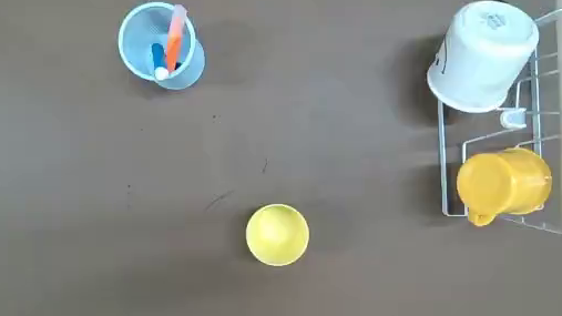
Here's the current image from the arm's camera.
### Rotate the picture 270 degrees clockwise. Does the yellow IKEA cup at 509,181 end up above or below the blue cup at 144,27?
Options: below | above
above

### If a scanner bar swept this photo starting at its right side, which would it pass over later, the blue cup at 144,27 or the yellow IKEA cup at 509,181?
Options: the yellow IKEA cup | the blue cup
the blue cup

